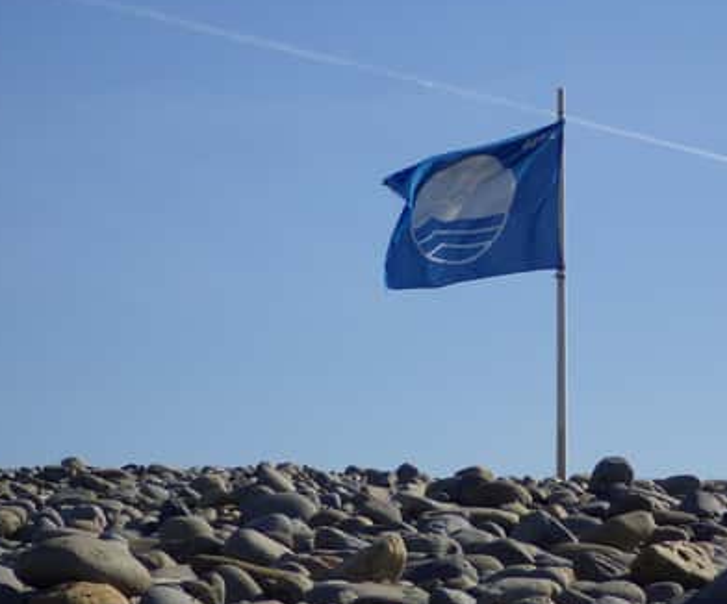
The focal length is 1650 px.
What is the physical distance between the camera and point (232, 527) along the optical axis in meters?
9.90

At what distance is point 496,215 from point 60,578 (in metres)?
10.1

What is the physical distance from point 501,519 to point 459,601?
101 inches

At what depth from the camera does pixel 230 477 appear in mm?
12948

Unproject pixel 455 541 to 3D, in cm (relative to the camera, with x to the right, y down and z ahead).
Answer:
(50, 131, 904)

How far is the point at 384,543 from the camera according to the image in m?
8.17

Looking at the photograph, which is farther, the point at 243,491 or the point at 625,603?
the point at 243,491

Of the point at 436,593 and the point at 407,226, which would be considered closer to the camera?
the point at 436,593

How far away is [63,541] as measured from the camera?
7901 millimetres

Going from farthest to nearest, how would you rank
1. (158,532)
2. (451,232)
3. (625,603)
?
(451,232) > (158,532) > (625,603)

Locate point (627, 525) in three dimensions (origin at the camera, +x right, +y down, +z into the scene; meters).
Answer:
(1.45, 1.23, 9.07)

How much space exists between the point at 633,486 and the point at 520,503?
4.31ft

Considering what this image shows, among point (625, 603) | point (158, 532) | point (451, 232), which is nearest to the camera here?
point (625, 603)

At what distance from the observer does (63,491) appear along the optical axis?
12.0 meters

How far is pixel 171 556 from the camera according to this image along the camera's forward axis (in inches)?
349

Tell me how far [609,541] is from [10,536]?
350 cm

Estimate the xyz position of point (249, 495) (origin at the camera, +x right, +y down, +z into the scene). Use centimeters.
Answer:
(-74, 127, 1081)

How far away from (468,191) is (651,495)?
24.0 ft

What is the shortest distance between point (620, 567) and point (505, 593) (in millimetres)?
1093

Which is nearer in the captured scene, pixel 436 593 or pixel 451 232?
pixel 436 593

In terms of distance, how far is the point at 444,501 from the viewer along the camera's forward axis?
436 inches

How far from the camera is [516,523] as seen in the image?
32.8 feet

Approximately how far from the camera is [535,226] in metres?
17.0
